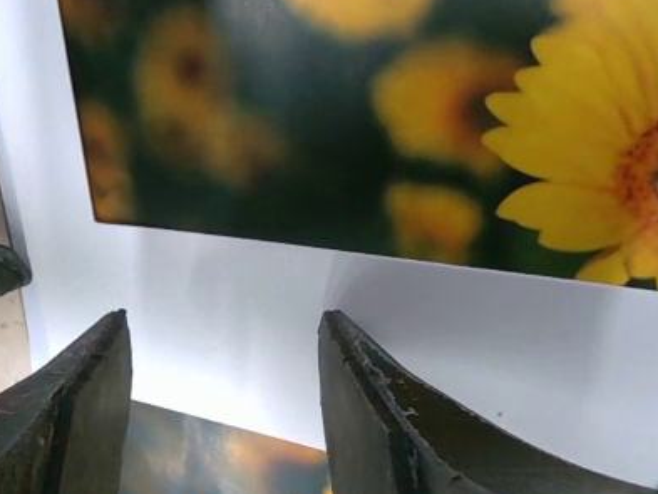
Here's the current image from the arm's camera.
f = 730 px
| farther item, the spot at (305, 446) vs the spot at (424, 84) | the spot at (305, 446) |
| estimated depth of the spot at (34, 180) | 17.4 centimetres |
| depth of the spot at (56, 230) | 17.7 centimetres |
| sensor-to-spot at (278, 156) distance | 14.2 centimetres |
| the spot at (531, 377) depth estimate | 13.8 centimetres |
